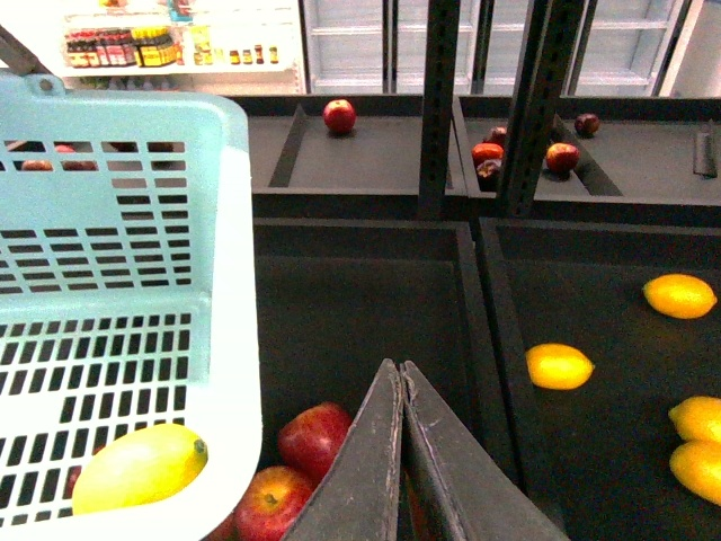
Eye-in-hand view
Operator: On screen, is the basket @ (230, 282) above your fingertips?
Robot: Yes.
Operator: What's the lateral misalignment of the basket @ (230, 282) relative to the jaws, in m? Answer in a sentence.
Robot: Lining my fingers up with the basket @ (230, 282) takes a sideways move of 0.071 m to the left.
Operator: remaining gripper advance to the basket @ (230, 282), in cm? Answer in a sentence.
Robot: To be level with the basket @ (230, 282), the gripper must still advance 11.0 cm.
